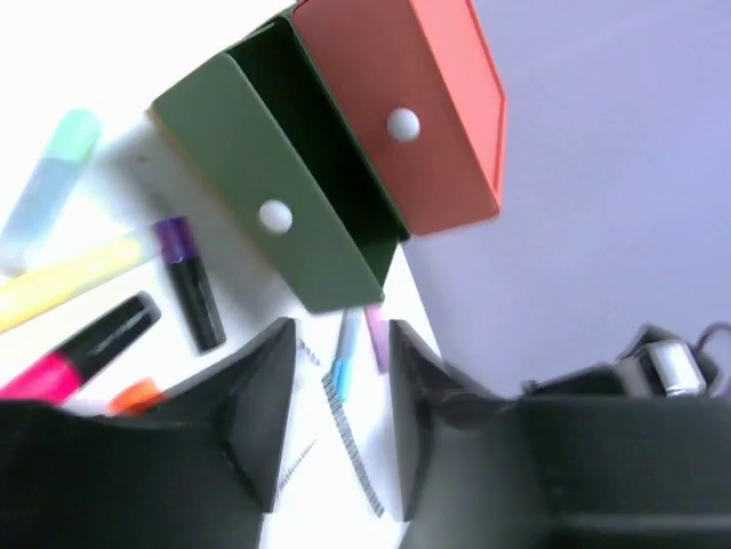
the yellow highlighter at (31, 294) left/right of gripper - left
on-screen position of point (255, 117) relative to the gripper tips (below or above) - above
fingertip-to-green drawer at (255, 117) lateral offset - left 52 mm
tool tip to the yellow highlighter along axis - 66 mm
